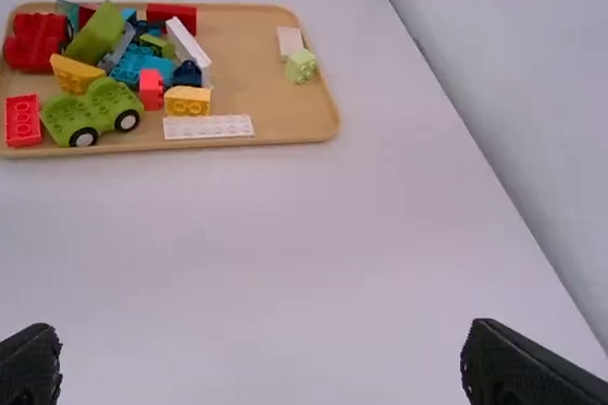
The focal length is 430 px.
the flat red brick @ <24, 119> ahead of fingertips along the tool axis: 348 millimeters
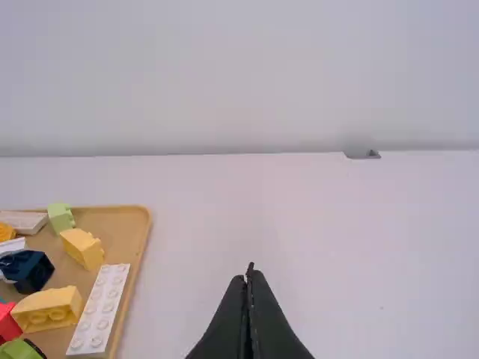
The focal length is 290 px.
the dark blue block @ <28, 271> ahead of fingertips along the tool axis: 148 millimeters
